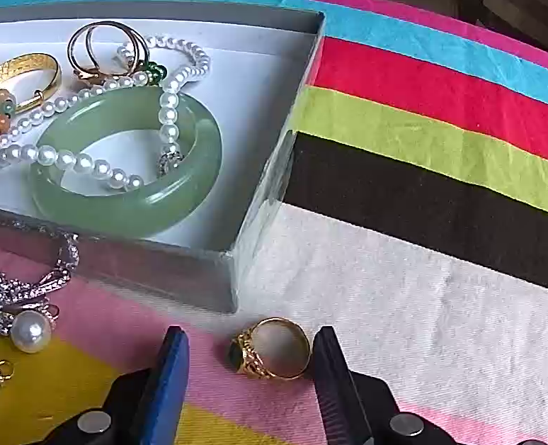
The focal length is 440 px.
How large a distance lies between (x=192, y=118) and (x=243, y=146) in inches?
1.16

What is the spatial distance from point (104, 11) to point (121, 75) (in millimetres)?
84

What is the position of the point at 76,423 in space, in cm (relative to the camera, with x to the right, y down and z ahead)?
(-3.7, 3.8, 7.1)

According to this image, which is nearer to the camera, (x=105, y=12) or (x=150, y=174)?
(x=150, y=174)

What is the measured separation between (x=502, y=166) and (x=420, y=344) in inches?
4.38

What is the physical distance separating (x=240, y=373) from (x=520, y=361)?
95 millimetres

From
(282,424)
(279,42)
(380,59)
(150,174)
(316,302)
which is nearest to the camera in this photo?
(282,424)

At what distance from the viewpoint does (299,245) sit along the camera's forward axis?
15.7cm

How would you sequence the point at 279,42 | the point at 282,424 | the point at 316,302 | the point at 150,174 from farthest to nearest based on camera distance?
the point at 279,42 > the point at 150,174 > the point at 316,302 > the point at 282,424

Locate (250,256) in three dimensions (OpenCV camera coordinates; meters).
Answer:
(-0.007, 0.011, 0.138)

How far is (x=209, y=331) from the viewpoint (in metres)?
0.13

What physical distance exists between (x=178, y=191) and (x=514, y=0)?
0.65 metres

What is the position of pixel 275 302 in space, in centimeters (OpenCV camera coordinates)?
(0.0, 2.6, 14.1)

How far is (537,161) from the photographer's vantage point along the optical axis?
0.653 feet

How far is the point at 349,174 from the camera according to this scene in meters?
0.18

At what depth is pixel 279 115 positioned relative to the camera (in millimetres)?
201

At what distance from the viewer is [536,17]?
519 mm

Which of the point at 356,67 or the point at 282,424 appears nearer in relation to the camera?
the point at 282,424

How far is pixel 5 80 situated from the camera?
228 millimetres

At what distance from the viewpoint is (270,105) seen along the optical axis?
8.14 inches

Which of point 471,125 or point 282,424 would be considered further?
point 471,125

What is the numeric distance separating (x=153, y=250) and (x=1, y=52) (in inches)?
10.02

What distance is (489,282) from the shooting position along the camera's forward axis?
0.15m
